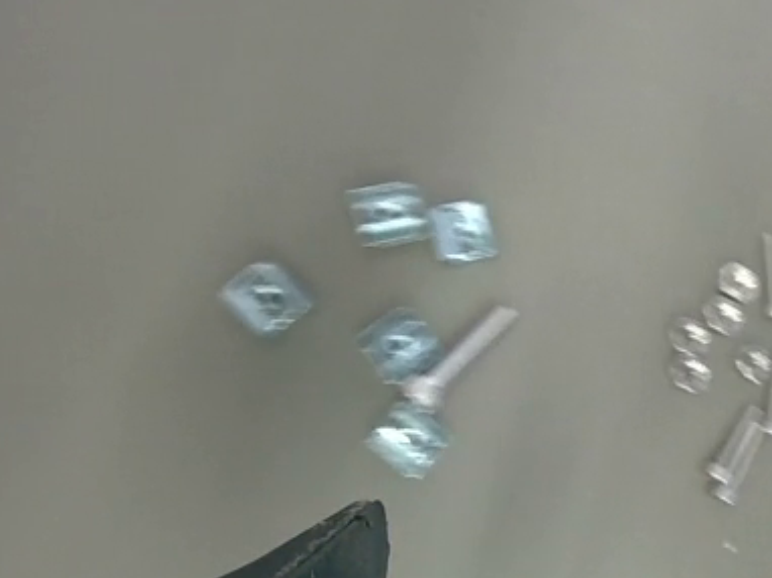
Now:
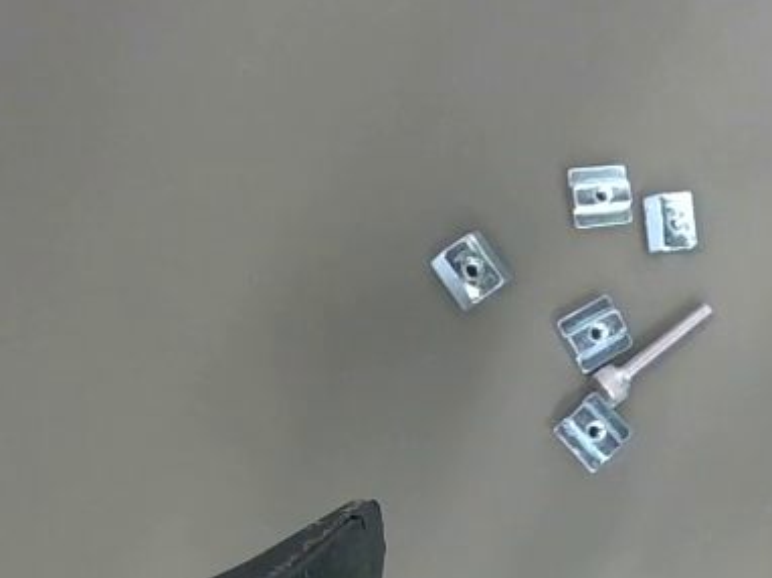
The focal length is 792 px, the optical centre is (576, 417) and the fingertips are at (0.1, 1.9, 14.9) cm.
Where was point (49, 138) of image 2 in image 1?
out of view
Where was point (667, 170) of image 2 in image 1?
[455, 184]
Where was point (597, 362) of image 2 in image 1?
[400, 372]
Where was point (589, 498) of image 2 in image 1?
[414, 503]
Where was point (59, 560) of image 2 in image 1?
out of view
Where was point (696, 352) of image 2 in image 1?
[504, 352]
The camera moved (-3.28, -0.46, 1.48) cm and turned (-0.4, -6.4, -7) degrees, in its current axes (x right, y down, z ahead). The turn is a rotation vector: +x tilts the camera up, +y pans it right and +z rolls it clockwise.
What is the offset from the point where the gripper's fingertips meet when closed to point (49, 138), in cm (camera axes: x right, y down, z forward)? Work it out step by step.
In image 1: out of view, so can't triangulate
Depth by eye ~ 22.8 cm
Right of the camera ~ -15.4 cm
Down from the camera ~ -8.2 cm
From the fingertips = (right, down, depth) - fingertips = (-15.4, -8.2, 22.8) - (0.1, 1.9, 14.9) = (-15.5, -10.1, 7.9) cm
Between the fingers? no
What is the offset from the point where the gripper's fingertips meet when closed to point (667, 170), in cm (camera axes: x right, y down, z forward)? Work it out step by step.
In image 1: (455, 184)
Lens distortion: small
Corrected for the turn = (455, 184) rotated by (0.4, 6.4, 7) degrees = (573, 172)
Parallax in x = 573 - 667 = -94 px
Pixels from centre = 573 - 576 = -3 px
Depth = (focal length * move right - pixels from centre * move ahead) / parallax = (792 * (-3.28) - (-3) * 1.48) / (-94) = (-2597.76 - (-4.44)) / (-94) = -2593.32 / (-94) = 27.6 cm
Right of the camera = (x - centre x) * depth / focal length = (667 - 576) * 27.6 / 792 = 3.2 cm
Down from the camera = (y - centre y) * depth / focal length = (170 - 417) * 27.6 / 792 = -8.6 cm
From the fingertips = (right, down, depth) - fingertips = (3.2, -8.6, 27.6) - (0.1, 1.9, 14.9) = (3.1, -10.5, 12.7) cm
Between the fingers? no
